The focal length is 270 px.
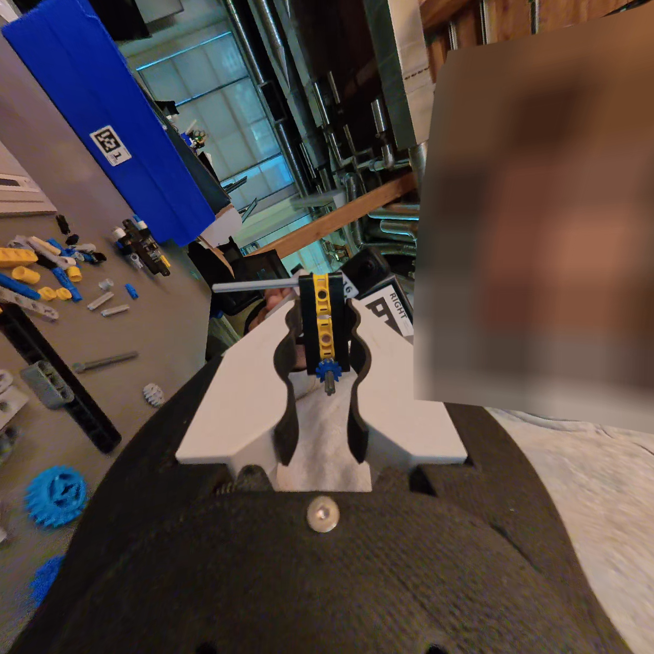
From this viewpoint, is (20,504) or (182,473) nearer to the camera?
(182,473)

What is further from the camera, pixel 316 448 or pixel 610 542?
pixel 316 448

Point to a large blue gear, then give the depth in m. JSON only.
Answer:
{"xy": [56, 495], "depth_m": 0.105}

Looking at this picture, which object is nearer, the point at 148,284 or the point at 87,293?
the point at 87,293

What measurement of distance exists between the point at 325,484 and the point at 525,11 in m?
3.36

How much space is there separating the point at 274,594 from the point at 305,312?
116 mm

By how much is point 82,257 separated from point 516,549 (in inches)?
11.23

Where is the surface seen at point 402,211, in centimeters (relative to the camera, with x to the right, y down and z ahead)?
(81.1, -124.2, 294.8)

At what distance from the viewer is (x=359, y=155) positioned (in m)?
3.99

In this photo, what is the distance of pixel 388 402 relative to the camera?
77 mm

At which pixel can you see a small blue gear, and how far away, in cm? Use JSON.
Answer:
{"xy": [326, 367], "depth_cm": 14.6}

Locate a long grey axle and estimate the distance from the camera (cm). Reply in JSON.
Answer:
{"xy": [247, 286], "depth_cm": 15.4}

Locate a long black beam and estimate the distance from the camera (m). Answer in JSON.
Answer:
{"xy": [87, 417], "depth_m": 0.139}

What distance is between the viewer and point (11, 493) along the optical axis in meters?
0.10

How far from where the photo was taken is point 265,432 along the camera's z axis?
0.224 feet

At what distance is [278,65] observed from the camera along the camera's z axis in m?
4.38

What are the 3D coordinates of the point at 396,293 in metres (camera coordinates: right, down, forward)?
(0.231, -0.112, 0.913)

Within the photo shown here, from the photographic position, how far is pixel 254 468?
0.06m

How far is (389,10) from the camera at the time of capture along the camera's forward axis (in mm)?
2029

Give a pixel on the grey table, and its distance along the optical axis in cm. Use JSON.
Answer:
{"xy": [148, 336], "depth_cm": 25.4}

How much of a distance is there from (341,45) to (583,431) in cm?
489.6

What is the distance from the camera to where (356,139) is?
4057 mm
